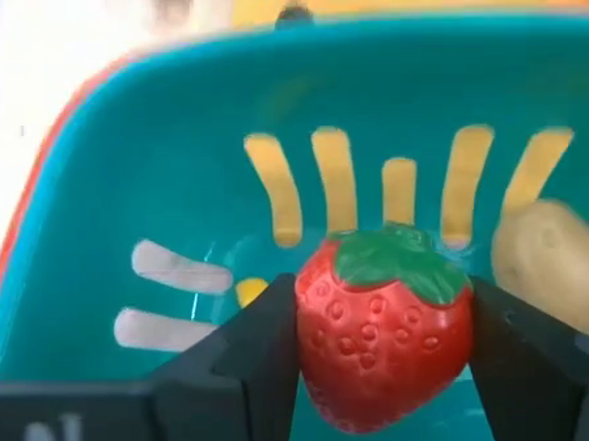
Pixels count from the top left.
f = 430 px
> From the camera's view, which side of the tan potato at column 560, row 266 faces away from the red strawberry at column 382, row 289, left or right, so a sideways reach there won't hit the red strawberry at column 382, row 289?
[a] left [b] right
[b] right
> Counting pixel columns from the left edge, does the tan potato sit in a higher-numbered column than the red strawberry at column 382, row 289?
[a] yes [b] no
[a] yes
